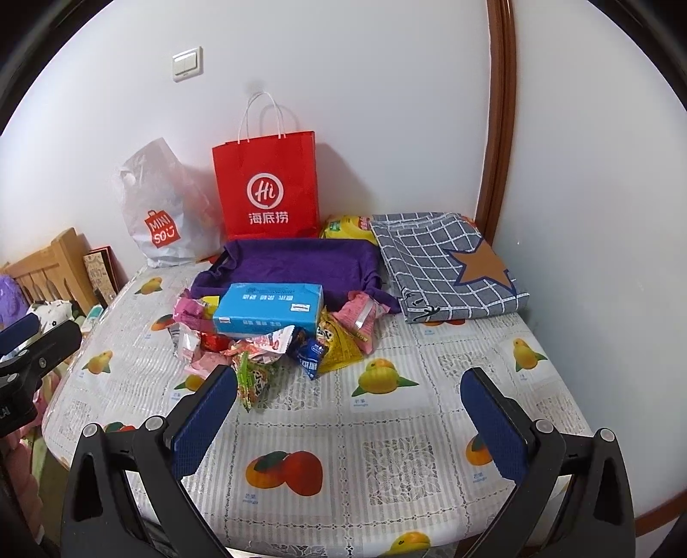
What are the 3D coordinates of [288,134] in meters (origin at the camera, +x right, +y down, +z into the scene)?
(-0.143, -0.370, 0.532)

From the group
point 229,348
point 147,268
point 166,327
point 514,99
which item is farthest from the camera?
point 147,268

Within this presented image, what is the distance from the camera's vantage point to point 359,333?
1.202 feet

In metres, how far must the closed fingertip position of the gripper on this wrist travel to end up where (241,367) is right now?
0.199

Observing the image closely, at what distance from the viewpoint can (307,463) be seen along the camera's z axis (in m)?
0.238

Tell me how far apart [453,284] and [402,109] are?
0.441 meters

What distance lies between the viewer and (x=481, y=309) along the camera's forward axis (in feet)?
1.379

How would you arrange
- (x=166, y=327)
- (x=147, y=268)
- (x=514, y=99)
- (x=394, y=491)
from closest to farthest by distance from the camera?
(x=394, y=491) < (x=166, y=327) < (x=514, y=99) < (x=147, y=268)

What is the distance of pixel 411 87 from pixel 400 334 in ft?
1.882

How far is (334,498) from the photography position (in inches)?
8.17

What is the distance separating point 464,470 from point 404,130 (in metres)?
0.688

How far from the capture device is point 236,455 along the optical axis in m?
0.237

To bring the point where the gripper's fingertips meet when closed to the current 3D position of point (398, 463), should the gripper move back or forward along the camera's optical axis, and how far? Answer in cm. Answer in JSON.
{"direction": "forward", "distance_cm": 11.0}

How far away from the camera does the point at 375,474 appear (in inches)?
9.05

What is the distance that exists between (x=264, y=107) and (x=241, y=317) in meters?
0.507

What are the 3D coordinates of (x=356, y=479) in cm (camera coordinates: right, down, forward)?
(0.8, 19.5, 22.6)

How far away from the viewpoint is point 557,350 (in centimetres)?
42.3

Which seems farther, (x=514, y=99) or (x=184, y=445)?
(x=514, y=99)

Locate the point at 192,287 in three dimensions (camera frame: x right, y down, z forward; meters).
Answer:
(-0.299, -0.009, 0.443)

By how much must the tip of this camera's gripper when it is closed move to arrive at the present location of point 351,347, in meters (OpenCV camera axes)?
(0.003, 0.038, 0.218)

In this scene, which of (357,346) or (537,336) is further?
(537,336)

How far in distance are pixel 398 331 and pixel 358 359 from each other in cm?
8.6

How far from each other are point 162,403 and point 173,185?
1.479 feet

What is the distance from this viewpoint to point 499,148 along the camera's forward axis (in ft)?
1.779

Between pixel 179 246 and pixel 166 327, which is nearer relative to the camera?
pixel 166 327

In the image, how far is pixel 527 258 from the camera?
21.27 inches

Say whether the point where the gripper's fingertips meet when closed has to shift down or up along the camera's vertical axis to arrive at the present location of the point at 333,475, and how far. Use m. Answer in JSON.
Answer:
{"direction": "down", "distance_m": 0.156}
